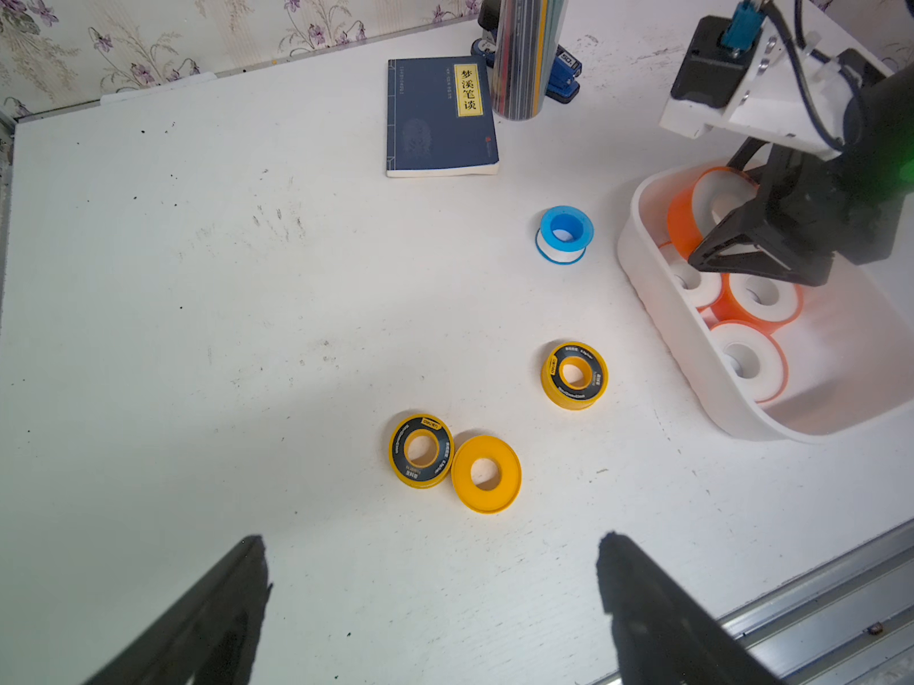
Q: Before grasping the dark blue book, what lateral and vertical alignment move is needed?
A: Left: 4 mm; up: 77 mm
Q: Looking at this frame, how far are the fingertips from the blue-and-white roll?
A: 372 mm
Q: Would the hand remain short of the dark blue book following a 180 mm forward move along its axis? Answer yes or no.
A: Yes
